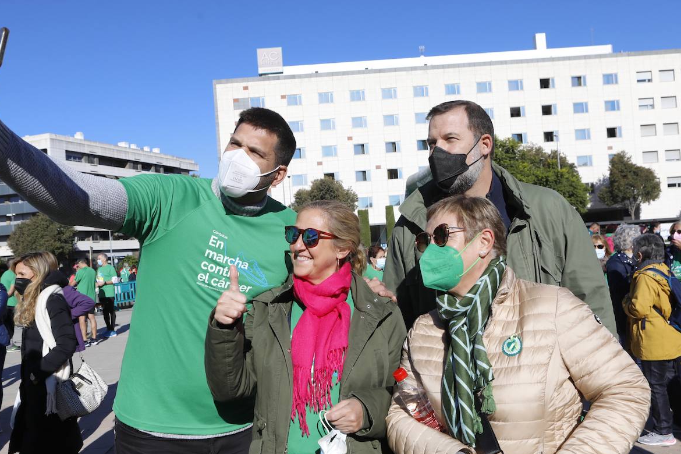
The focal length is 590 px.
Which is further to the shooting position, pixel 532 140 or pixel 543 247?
pixel 532 140

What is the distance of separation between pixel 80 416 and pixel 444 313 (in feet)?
12.3

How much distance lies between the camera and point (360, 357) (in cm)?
260

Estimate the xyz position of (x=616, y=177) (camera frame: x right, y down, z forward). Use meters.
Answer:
(24.56, -4.42, 53.60)

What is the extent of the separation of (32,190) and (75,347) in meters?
3.74

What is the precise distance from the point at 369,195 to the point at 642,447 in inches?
2015

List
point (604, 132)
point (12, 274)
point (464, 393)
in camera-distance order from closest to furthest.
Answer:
point (464, 393) → point (12, 274) → point (604, 132)

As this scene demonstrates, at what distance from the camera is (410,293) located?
3400 millimetres

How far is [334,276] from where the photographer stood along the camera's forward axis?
9.21 ft

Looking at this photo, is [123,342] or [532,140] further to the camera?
[532,140]

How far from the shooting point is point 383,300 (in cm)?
279

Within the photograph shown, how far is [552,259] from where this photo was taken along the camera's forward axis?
3074mm

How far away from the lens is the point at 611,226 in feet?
141

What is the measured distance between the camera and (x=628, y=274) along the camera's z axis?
7862 mm

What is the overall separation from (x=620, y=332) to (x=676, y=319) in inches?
72.2

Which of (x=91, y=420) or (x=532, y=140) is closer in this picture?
(x=91, y=420)

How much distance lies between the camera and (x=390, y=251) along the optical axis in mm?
3526

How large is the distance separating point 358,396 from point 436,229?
79 centimetres

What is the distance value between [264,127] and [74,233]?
72.9 metres

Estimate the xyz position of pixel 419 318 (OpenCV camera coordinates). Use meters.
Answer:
(0.36, 0.41, 2.67)

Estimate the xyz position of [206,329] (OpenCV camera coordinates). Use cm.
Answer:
(-63, 48, 273)

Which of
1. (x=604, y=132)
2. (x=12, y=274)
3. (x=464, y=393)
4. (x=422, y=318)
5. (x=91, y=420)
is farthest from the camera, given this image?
(x=604, y=132)

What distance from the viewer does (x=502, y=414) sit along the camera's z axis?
227cm
